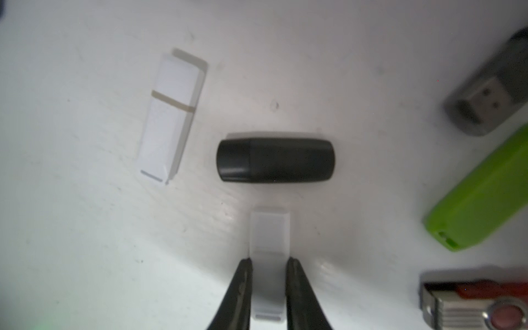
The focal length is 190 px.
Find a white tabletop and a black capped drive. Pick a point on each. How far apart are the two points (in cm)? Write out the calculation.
White tabletop: pixel (85, 228), depth ≈ 9.9 cm
Black capped drive: pixel (274, 156), depth ≈ 8.0 cm
Gap across the image ≈ 10.7 cm
Depth gap = 9.9 - 8.0 = 1.9 cm
Distance = √(gap across the image² + depth gap²) = √(10.7² + 1.9²) = 10.9 cm
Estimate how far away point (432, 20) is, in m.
0.07
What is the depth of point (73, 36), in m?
0.08
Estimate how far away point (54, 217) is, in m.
0.10
